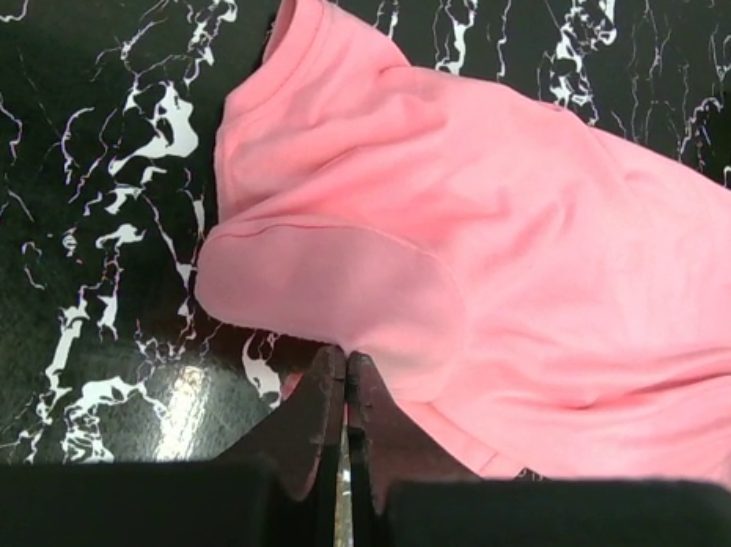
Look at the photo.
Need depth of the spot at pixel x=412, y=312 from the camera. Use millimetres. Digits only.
306
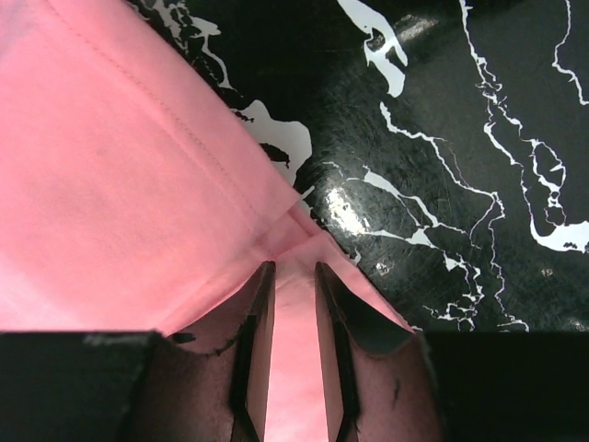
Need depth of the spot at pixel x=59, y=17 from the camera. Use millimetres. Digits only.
115
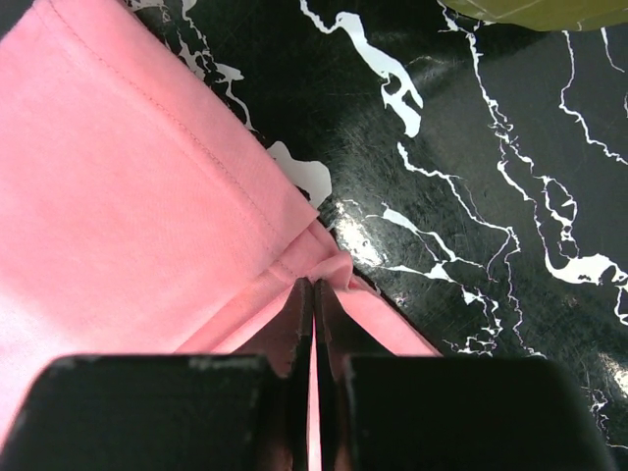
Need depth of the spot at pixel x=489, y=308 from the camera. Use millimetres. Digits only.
177
